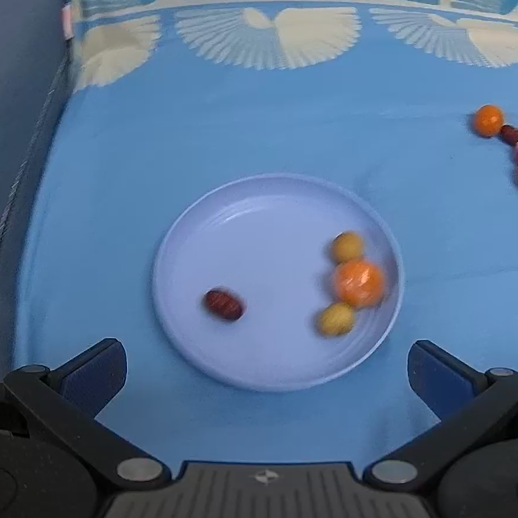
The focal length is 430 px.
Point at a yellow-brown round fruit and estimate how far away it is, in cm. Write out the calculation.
Pixel: (335, 321)
Endpoints: (316, 321), (354, 317)
Size in pixels = √((354 - 316)² + (321 - 317)²) = 38 px
Actual size ≈ 2.9 cm
Depth = focal length · actual size / size in pixels = 430 · 2.9 / 38 = 32.8 cm
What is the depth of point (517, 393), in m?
0.081
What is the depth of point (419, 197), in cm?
41.9
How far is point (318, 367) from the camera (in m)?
0.315
